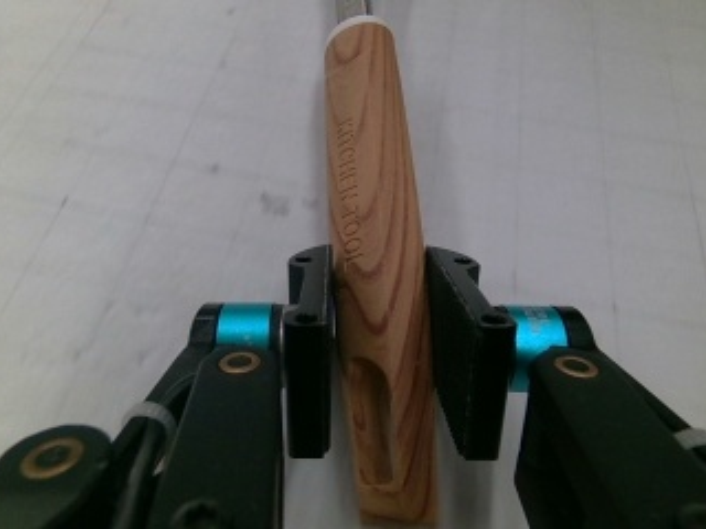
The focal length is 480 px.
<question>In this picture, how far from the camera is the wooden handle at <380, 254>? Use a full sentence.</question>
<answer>Along the camera's viewing axis, the wooden handle at <380, 254> is 8.8cm out.</answer>
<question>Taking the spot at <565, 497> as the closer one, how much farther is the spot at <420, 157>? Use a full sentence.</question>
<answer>Measured from the camera, the spot at <420, 157> sits behind the spot at <565, 497> by 7.4cm.</answer>
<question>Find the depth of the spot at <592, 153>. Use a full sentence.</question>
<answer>From the viewpoint of this photo, the spot at <592, 153> is 14.1cm away.</answer>
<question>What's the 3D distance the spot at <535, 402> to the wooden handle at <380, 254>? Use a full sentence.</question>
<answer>The spot at <535, 402> and the wooden handle at <380, 254> sit about 3.6cm from each other.</answer>
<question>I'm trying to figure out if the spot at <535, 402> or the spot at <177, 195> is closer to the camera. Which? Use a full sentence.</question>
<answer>Between the spot at <535, 402> and the spot at <177, 195>, the one closer to the camera is the spot at <535, 402>.</answer>
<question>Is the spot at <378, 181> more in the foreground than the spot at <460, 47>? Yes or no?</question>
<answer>yes</answer>
